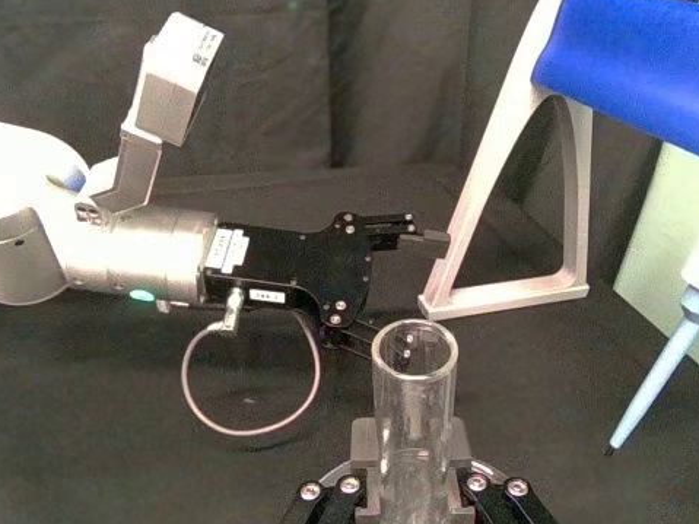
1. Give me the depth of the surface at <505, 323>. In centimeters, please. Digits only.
50.6
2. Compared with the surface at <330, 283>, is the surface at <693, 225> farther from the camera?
Yes
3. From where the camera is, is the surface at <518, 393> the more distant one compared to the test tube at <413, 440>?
Yes
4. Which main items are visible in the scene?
Robot arm, two grippers, glass tube, pipette, metallic stand
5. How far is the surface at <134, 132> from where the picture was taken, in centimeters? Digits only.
25.8
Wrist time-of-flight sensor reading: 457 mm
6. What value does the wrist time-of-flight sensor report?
457 mm
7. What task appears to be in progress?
A gripper is holding an open glass tube upright near a second robot arm, apparently as part of a laboratory handling task.
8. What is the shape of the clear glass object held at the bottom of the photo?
Cylindrical, with an open top
